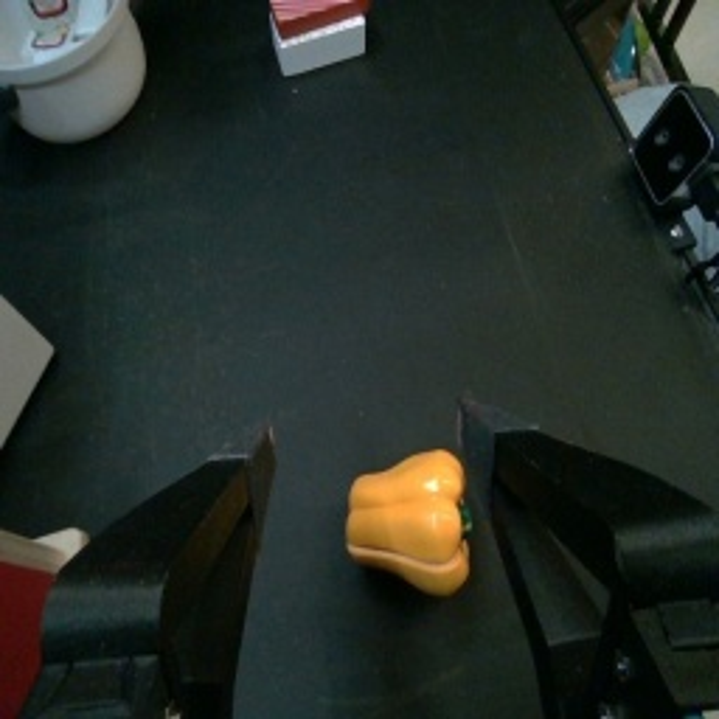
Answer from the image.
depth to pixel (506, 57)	0.345 m.
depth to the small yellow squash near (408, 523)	0.196 m.
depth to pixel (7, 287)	0.285 m.
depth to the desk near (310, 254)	0.287 m.
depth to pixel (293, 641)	0.213 m.
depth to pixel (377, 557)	0.203 m.
